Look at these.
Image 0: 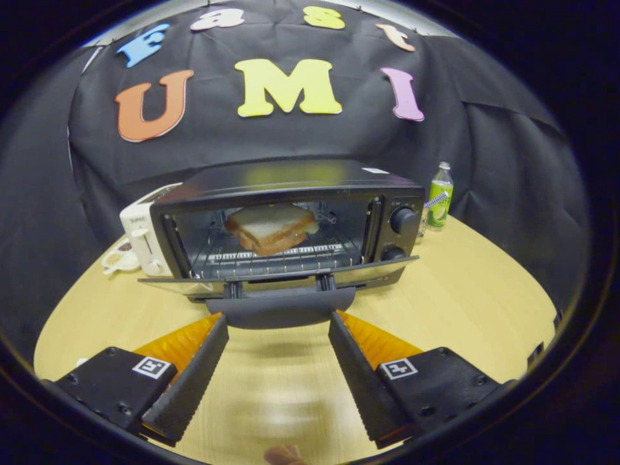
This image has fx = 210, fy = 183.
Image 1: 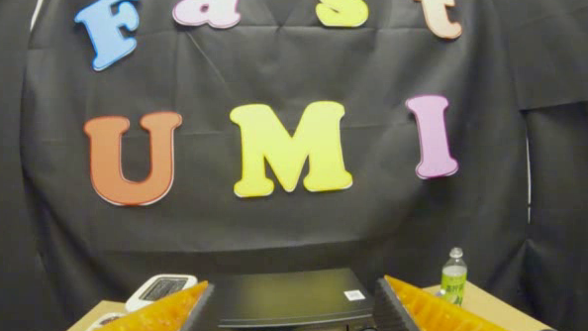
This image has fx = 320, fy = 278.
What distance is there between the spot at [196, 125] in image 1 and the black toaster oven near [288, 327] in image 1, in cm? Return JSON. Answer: {"answer_cm": 75.6}
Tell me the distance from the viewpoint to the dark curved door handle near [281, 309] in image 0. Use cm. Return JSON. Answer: {"answer_cm": 14.0}
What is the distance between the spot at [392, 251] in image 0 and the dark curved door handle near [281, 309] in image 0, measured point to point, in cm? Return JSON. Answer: {"answer_cm": 18.9}
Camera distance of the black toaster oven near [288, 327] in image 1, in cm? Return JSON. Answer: {"answer_cm": 42.6}
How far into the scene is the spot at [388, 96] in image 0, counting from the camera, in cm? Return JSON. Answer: {"answer_cm": 64.9}
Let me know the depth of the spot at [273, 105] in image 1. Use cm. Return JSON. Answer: {"answer_cm": 103.3}
